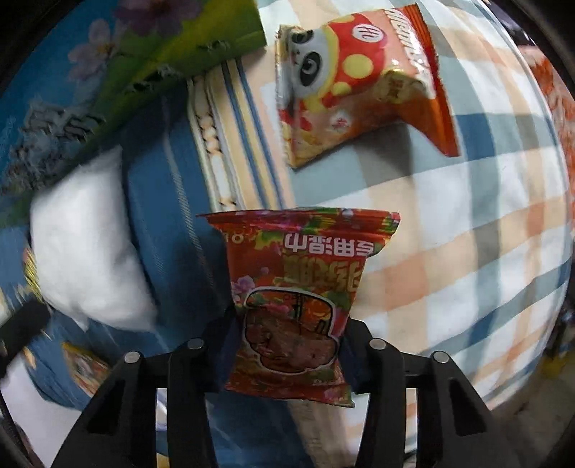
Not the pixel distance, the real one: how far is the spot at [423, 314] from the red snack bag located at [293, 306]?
approx. 95 millimeters
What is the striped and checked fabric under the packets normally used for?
Covering a surface
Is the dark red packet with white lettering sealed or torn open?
It looks sealed.
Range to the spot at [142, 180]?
approx. 121 millimeters
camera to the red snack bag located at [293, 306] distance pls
approx. 88 millimeters
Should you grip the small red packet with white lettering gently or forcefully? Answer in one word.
Gently
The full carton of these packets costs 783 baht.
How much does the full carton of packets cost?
783 baht
